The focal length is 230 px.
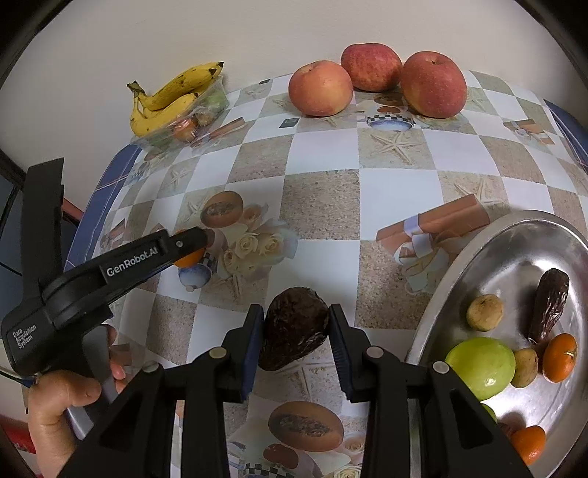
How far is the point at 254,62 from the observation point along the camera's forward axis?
11.26 inches

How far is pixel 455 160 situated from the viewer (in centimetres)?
14.8

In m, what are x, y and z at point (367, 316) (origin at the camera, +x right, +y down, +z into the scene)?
(0.050, 0.042, 0.141)

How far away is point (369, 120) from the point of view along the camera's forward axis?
0.659ft

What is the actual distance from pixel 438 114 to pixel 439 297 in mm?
196

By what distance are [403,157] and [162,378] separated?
21.9 centimetres

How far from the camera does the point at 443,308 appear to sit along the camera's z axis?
0.325 feet

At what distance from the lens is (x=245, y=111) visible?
0.294 metres

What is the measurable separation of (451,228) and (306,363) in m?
0.142

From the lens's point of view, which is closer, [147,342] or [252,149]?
[147,342]

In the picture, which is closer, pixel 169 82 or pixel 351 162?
pixel 351 162

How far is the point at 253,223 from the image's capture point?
19.7cm

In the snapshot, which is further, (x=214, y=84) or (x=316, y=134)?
(x=214, y=84)

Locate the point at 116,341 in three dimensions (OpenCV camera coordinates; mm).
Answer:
(-230, 115, 210)

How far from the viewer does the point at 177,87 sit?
9.72 inches

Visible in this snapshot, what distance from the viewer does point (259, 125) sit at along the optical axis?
0.844 ft

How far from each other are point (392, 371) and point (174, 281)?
0.212 metres

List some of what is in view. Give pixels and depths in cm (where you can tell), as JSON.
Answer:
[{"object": "dark brown date", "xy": [294, 333], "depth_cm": 10.8}, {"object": "green fruit", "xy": [480, 368]}, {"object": "metal tray", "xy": [522, 235]}]
